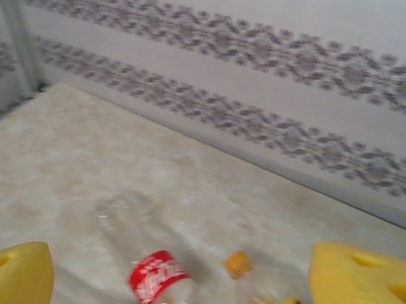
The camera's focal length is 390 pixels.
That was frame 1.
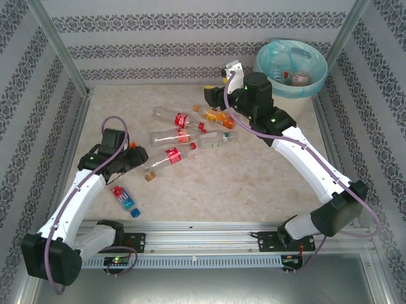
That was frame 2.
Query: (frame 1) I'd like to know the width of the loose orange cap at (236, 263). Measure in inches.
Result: 1.2 inches
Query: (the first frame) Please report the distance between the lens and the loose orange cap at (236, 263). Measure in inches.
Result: 17.8 inches
